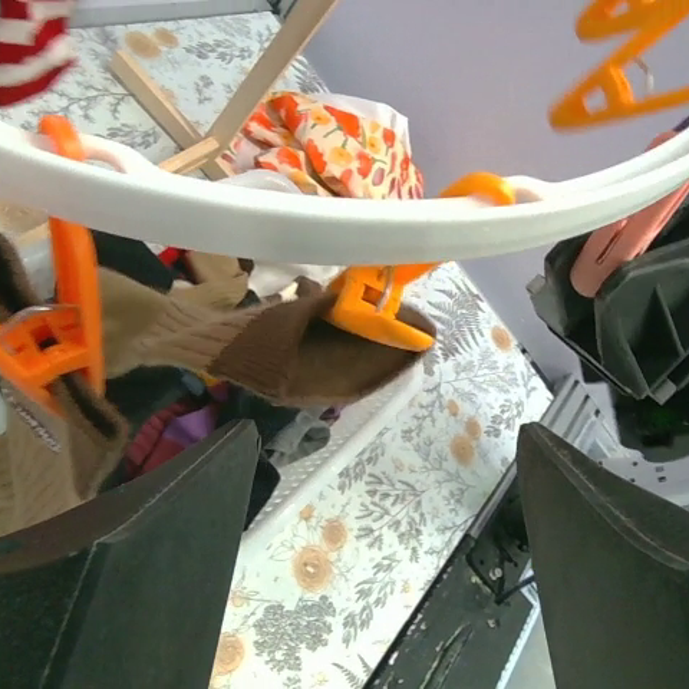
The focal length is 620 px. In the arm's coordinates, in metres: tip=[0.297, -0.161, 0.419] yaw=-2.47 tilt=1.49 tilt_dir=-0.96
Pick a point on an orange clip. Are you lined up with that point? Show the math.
Orange clip: at (375, 306)
Going straight down, the gripper lands at: (36, 645)
Error right in the image ≈ -0.006 m, ignoring height (the point only appears right of the landing spot because of the viewpoint)
Error up in the image ≈ 0.033 m
Image right, in the arm's axes = (cos(yaw), sin(yaw)) = (cos(-2.47), sin(-2.47)) = (-0.783, -0.622)
Image up, in the arm's axes = (-sin(yaw), cos(yaw)) = (0.622, -0.783)
Move = error right × image right + error up × image up = -0.006 × (-0.783, -0.622) + 0.033 × (0.622, -0.783) = (0.025, -0.022) m
New position = tip + move = (0.297, -0.161) + (0.025, -0.022) = (0.322, -0.183) m
Length of the move = √(0.025² + (-0.022)²) = 0.033 m
Lined up (within 0.02 m)? 0.033 ≥ 0.02, so no
